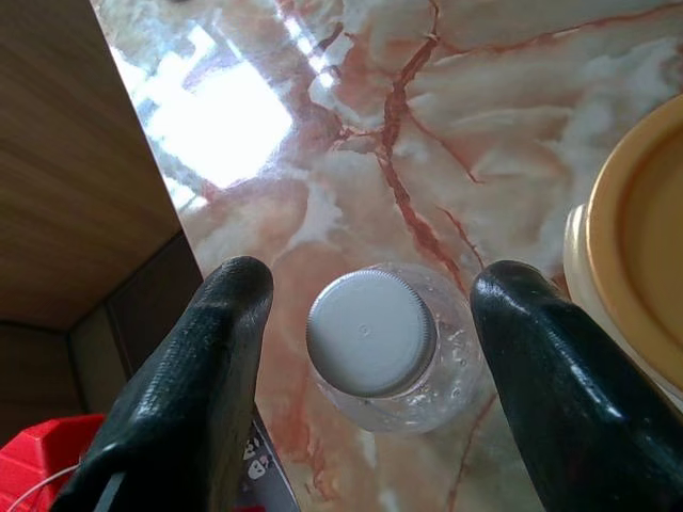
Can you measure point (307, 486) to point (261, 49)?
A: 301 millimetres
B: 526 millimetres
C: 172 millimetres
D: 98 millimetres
A
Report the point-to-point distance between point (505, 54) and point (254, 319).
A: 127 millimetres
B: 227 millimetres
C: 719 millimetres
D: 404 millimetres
B
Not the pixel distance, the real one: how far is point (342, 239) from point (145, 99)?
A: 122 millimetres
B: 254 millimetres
B
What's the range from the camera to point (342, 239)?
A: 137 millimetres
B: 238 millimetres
B
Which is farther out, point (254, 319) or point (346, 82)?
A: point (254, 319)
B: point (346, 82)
B
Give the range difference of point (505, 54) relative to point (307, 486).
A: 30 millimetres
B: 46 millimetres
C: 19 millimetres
B
